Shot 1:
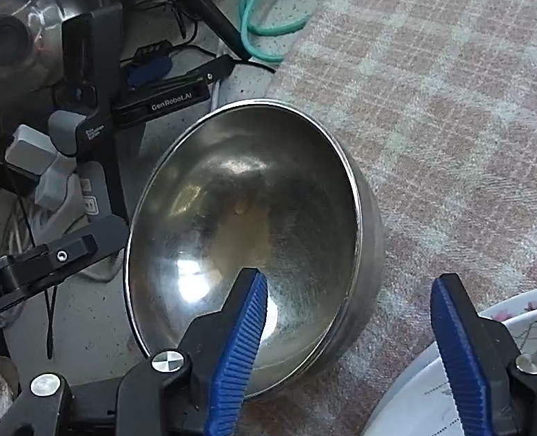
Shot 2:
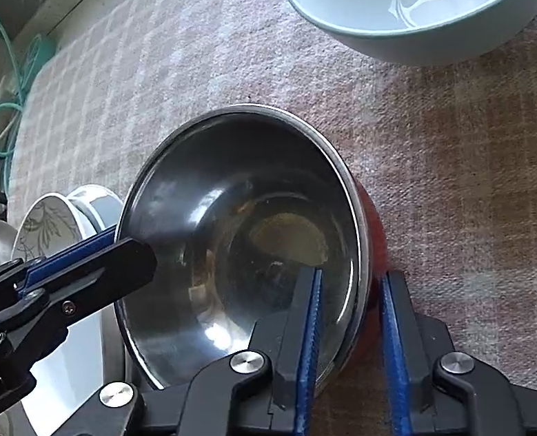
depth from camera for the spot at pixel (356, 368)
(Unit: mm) ~170 mm.
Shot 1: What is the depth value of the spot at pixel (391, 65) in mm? ~242 mm.
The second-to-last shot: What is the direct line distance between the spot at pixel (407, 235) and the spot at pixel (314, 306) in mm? ~61 mm.
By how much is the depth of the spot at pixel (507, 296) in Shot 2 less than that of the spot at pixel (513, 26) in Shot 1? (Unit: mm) 62 mm.
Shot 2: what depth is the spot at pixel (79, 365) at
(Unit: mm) ~288 mm.
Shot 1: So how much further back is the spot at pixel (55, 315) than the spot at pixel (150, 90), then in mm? ~142 mm.
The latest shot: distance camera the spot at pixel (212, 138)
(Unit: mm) ~163 mm.
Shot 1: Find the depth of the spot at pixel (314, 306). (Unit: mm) ~205 mm.
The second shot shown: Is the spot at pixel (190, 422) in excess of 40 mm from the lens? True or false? True.
